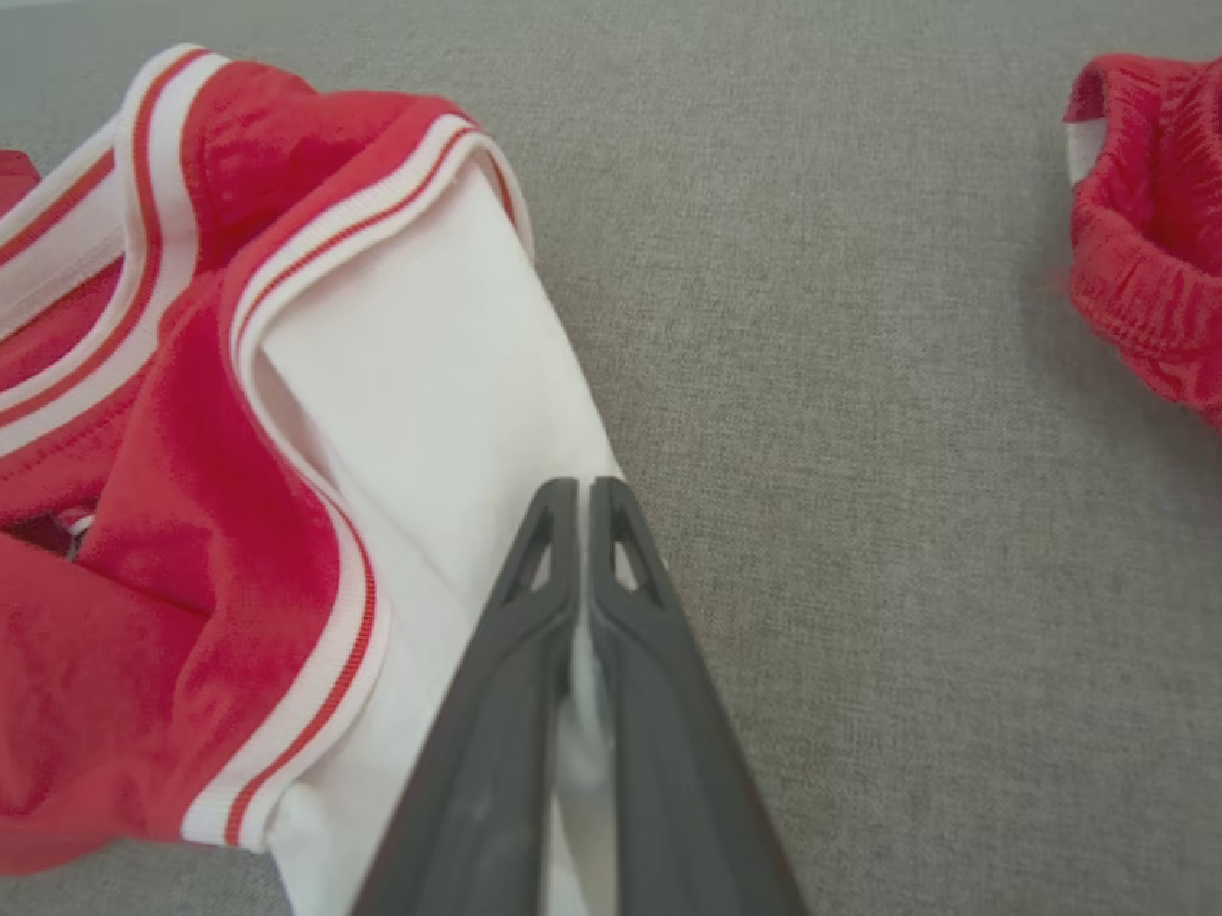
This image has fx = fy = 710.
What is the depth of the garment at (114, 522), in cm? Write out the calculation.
True span: about 16.9 cm
Endpoints: (39, 867), (218, 54)
Span in pixels = sqrt((218 - 39)^2 + (867 - 54)^2) = 832 px
Depth = focal length * true span / span in pixels = 710 * 16.9 / 832 = 14.4 cm
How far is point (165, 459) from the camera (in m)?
0.133
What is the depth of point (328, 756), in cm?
12.7
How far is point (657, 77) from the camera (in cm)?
24.2
